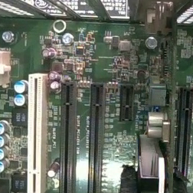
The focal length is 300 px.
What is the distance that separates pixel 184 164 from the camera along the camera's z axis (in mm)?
211

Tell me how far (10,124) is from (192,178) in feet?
0.448

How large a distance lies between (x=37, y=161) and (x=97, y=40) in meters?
0.093

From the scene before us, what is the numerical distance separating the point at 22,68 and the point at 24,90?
16mm

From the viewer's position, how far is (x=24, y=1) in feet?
0.513

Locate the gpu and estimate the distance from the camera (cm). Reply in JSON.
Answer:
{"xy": [152, 161], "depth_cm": 13.7}

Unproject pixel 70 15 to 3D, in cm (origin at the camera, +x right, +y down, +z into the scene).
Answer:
(-1.6, -5.3, 20.1)

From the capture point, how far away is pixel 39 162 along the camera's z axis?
21.5 centimetres

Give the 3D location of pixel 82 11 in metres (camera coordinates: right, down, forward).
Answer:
(-0.008, -0.050, 0.180)

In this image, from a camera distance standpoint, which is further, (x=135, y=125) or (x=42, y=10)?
(x=135, y=125)

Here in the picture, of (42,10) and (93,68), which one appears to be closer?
(42,10)

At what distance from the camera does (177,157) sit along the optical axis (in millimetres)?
212

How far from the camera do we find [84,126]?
0.220 metres

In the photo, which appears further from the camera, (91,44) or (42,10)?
(91,44)

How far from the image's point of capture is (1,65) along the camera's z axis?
0.668 feet

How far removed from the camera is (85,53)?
0.703 feet

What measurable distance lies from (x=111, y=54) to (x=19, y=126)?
0.270 feet

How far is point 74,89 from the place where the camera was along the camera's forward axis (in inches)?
8.49
